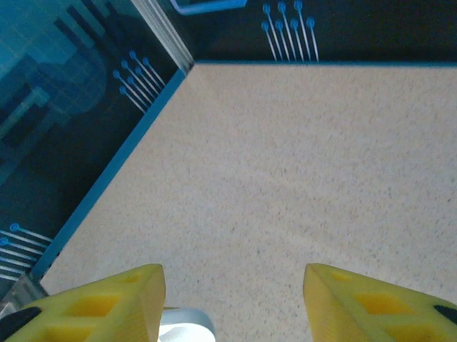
Q1. Using the camera on my hand, how far up or down is the case lid at pixel 183,324 from where I point? Answer in a sentence.
A1. In the end effector frame, the vertical misalignment between the approach axis and the case lid at pixel 183,324 is 4.8 centimeters down.

Q2. Is the case lid at pixel 183,324 positioned to the left or right of the gripper in this frame? Answer in a sentence.
A2. The lateral correction needed for the case lid at pixel 183,324 is to the left.

Q3. How far does the hand have to reach forward to get level with the case lid at pixel 183,324? Answer in a sentence.
A3. The gripper's remaining advance to be level with the case lid at pixel 183,324 is 1.7 centimeters.

